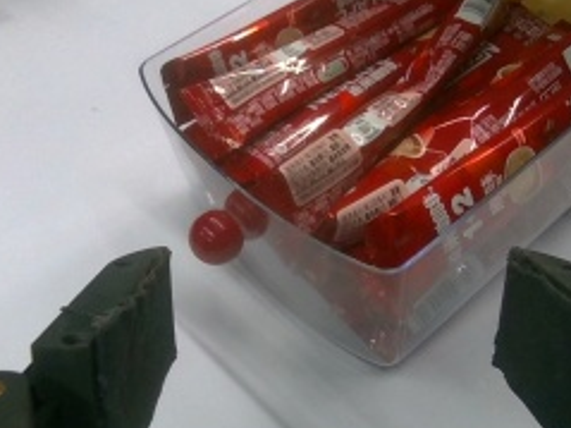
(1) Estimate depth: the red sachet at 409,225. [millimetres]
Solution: 130 mm
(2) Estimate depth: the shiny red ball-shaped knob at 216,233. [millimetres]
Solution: 158 mm
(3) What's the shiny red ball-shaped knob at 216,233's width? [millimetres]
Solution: 16 mm
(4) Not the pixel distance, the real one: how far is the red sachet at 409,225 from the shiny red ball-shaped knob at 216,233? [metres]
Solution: 0.059 m
